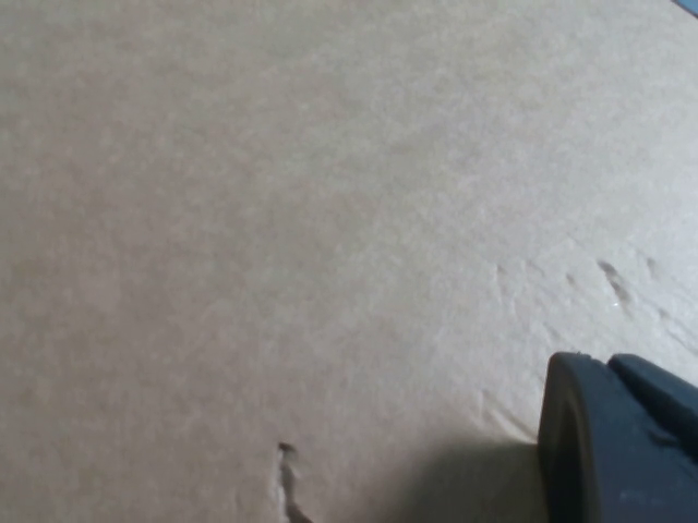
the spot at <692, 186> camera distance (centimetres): 18.0
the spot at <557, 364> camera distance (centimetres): 11.3
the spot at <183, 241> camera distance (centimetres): 13.0
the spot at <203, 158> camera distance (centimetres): 14.3
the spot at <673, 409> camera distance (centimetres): 9.2
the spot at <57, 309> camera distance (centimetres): 11.6
